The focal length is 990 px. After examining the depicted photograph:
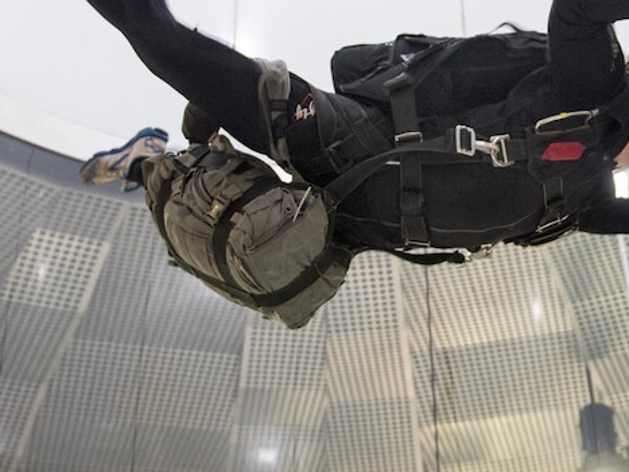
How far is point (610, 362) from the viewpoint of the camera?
154 inches

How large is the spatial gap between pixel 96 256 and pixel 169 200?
1.97 meters

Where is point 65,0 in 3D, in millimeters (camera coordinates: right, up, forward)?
(-912, 867, 3671)

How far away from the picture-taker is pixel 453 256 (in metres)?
2.15

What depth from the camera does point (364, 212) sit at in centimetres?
197

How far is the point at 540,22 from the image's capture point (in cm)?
372

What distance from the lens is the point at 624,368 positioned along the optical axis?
12.7 ft

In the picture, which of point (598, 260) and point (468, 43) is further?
point (598, 260)

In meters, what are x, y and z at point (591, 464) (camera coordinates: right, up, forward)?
(1.11, -0.91, 3.96)

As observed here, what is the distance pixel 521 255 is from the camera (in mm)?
3802

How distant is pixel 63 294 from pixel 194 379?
0.66m

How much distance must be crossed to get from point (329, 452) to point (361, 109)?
2767 mm

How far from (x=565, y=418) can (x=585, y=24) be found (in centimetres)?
267

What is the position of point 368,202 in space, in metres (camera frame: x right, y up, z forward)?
(0.11, 0.07, 1.96)

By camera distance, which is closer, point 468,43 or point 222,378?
point 468,43

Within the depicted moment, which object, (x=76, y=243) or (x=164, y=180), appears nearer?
(x=164, y=180)

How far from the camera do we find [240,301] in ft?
6.92

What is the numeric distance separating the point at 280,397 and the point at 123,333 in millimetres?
722

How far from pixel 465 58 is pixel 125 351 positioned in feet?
8.38

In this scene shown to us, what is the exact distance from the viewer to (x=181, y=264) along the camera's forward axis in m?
2.07

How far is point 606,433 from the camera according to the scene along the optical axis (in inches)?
155
